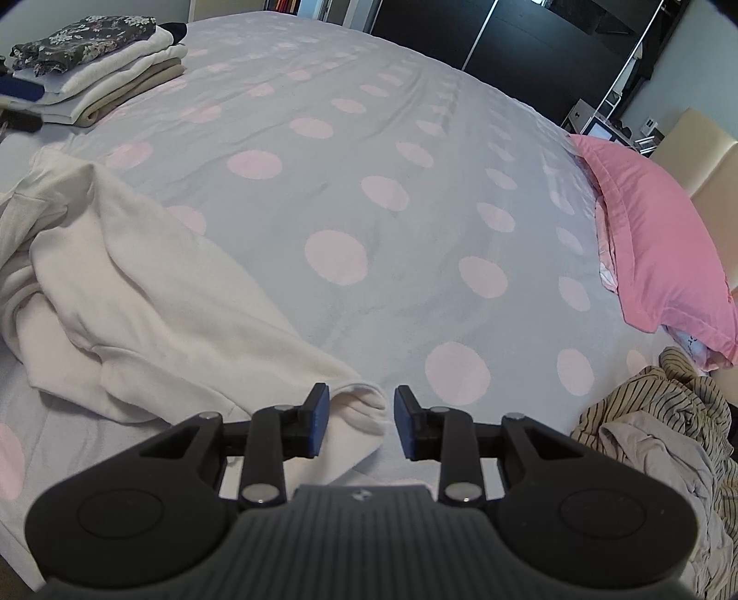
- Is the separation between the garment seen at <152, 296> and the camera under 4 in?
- nope
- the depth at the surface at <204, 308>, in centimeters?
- approx. 22.4 cm
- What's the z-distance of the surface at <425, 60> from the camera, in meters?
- approx. 1.056 m
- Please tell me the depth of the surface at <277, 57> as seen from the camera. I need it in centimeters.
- approx. 69.6 cm
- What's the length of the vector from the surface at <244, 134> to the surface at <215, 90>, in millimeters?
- approx. 196 mm
